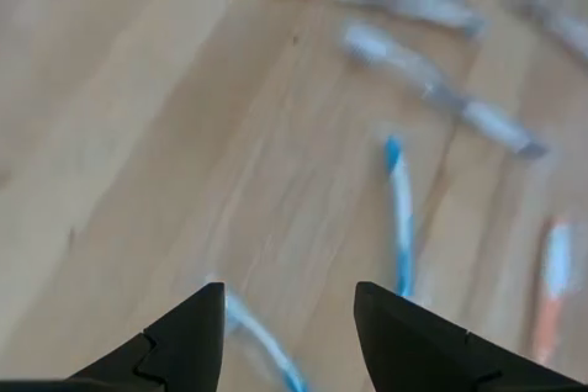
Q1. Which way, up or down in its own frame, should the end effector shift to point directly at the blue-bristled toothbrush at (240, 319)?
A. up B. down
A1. B

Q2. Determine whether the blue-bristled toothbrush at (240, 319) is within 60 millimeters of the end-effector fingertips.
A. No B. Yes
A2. A

